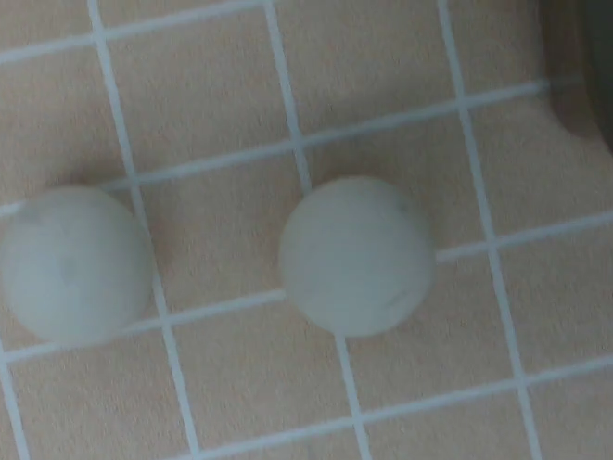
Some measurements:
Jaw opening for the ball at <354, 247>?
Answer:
3.7 cm
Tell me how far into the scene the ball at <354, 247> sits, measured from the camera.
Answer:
19.4 cm
